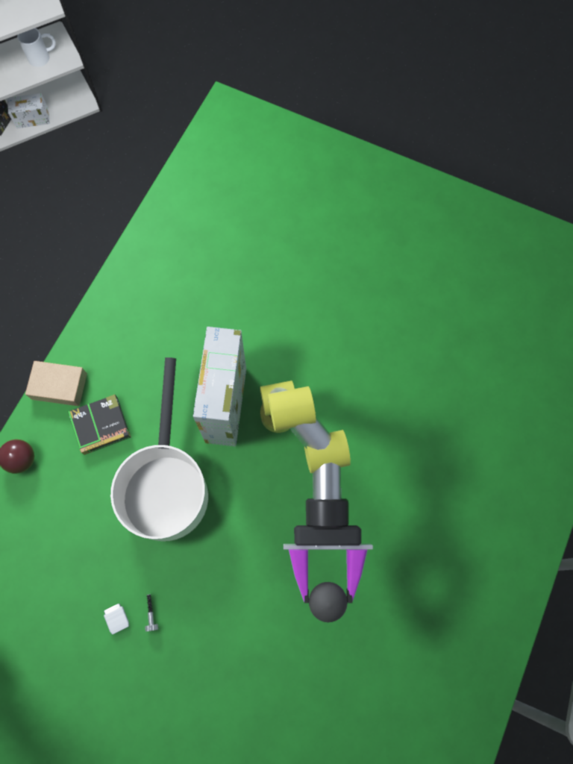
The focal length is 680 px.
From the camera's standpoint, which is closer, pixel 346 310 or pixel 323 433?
pixel 323 433

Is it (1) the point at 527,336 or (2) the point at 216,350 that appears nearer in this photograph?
(2) the point at 216,350

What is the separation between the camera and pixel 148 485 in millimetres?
1325

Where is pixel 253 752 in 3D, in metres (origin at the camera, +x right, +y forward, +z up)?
(-0.058, 1.190, -0.653)

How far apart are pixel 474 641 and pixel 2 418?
155.0 centimetres

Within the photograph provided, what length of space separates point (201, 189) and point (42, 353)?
94.5cm

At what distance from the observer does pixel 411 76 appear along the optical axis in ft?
8.300

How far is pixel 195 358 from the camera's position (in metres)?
1.410

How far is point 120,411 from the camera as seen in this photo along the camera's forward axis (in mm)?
1347

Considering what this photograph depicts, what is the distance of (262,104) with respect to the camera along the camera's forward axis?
1.604 m

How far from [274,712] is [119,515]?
44.8 cm

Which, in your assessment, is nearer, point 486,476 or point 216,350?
point 216,350

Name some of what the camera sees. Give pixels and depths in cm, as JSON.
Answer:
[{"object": "bolt", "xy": [151, 616], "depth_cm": 124.0}]

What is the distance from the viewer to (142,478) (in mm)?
1329

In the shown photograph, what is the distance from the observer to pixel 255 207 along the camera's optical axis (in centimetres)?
152.0

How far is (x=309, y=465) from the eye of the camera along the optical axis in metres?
1.016

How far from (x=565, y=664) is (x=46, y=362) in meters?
1.629

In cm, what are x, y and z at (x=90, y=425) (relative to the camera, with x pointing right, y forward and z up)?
(-38.8, 133.7, -8.6)
